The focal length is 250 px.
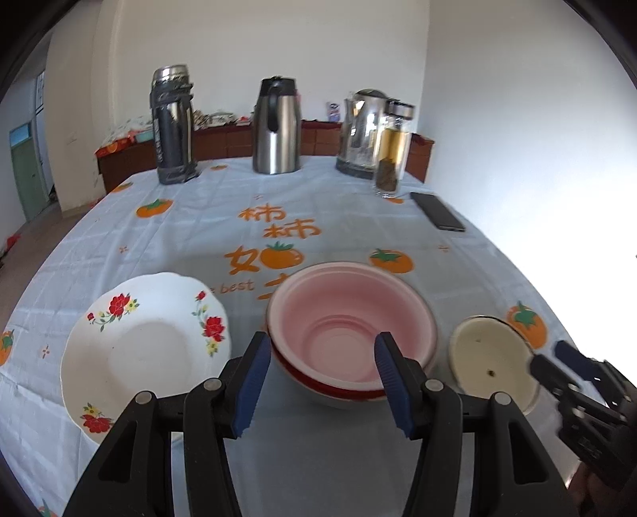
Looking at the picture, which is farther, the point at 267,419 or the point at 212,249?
the point at 212,249

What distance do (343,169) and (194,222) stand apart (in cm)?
41.9

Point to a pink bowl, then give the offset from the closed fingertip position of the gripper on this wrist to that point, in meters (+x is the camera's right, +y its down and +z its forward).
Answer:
(350, 318), offset (0.026, 0.004, 0.080)

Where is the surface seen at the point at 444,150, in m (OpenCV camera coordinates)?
(1.184, -1.193, 1.929)

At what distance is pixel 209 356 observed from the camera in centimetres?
16.2

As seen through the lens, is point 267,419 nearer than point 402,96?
Yes

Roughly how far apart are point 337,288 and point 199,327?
123 millimetres

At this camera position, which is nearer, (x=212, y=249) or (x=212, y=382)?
(x=212, y=382)

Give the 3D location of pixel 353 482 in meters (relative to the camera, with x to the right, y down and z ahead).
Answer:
(0.023, 0.147, 0.125)

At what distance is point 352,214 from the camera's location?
0.43 metres

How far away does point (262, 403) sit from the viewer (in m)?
0.17

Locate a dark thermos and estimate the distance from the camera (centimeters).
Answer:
[173, 127], 44.2 centimeters

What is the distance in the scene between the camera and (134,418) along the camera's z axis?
0.05 meters

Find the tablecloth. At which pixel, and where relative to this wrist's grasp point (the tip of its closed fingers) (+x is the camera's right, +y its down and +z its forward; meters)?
[319,215], offset (-0.003, -0.135, 0.281)

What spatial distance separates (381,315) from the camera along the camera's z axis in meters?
0.20

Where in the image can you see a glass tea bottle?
(392, 151)

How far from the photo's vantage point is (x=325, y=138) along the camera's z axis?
2.01 meters

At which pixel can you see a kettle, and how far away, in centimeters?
[358,135], 56.0 centimeters

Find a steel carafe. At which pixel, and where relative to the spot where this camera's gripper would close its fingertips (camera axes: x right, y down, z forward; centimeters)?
(276,127), offset (-10.3, -36.9, 35.1)

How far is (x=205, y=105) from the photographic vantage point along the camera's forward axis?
6.217 feet

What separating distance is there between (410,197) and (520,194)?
1.32m

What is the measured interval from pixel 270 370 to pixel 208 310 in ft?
0.24

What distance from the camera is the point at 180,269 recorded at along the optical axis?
0.926 feet
